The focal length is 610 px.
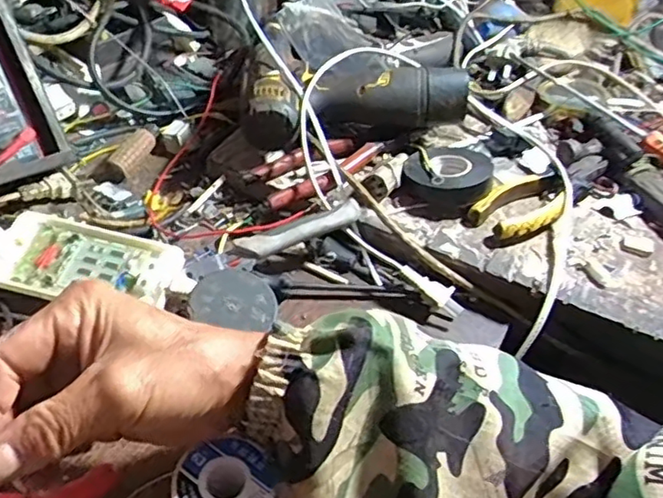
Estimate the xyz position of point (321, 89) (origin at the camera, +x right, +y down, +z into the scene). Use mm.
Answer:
(-9, -139, 531)

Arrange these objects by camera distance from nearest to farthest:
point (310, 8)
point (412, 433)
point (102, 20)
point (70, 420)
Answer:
point (70, 420)
point (412, 433)
point (102, 20)
point (310, 8)

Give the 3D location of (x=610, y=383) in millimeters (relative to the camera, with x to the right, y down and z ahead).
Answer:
(213, 102, 467)

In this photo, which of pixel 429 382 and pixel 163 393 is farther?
pixel 429 382

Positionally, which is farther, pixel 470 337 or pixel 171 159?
pixel 171 159

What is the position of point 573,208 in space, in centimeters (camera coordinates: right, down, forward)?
(21.0, -3.5, 53.1)

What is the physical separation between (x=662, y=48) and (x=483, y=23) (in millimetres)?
220

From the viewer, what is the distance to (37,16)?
0.582 metres

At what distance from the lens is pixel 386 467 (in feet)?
0.994

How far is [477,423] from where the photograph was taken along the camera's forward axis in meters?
0.320

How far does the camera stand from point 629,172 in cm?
55.6

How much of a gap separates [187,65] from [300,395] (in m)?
0.475

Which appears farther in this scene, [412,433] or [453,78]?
[453,78]

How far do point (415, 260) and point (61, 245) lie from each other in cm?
26.5

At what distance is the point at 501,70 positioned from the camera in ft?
2.230

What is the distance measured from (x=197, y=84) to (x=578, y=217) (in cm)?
39.5

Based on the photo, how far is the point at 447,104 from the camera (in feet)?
1.736

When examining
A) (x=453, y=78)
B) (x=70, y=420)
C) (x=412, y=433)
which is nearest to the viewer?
(x=70, y=420)

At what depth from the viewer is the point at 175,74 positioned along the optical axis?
0.639 m

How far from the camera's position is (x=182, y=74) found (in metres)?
0.639

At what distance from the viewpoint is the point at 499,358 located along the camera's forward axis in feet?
1.181

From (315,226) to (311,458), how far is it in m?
0.216

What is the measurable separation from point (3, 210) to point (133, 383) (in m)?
0.297
